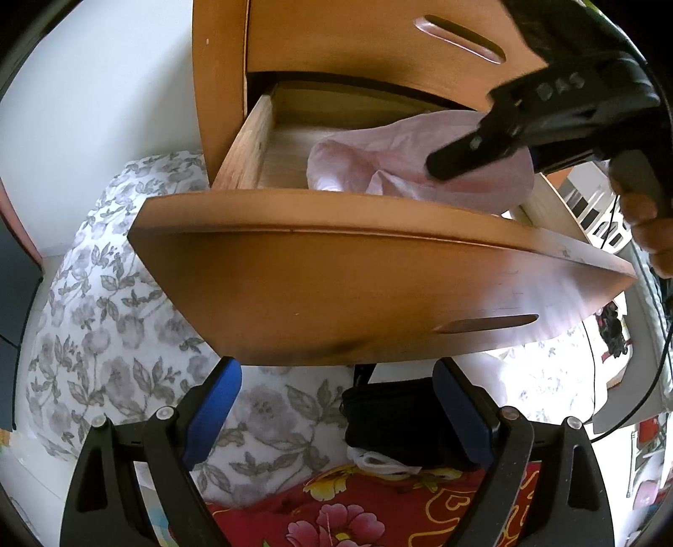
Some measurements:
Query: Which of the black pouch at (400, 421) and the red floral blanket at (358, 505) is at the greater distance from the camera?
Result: the black pouch
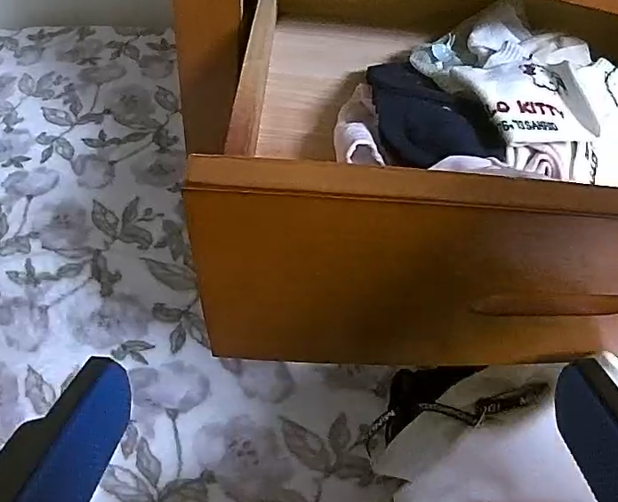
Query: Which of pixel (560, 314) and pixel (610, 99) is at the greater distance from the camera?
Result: pixel (610, 99)
